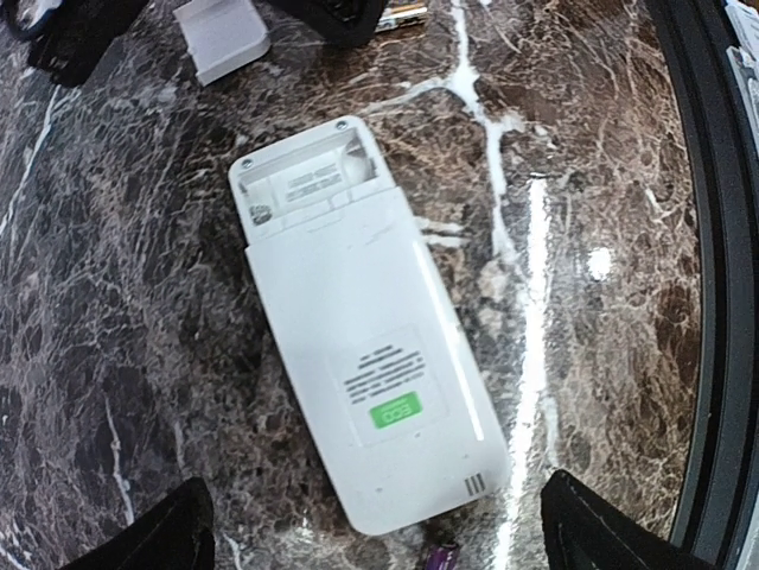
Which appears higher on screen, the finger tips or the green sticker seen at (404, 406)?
the green sticker seen at (404, 406)
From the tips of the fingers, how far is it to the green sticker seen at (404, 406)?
3.2 cm
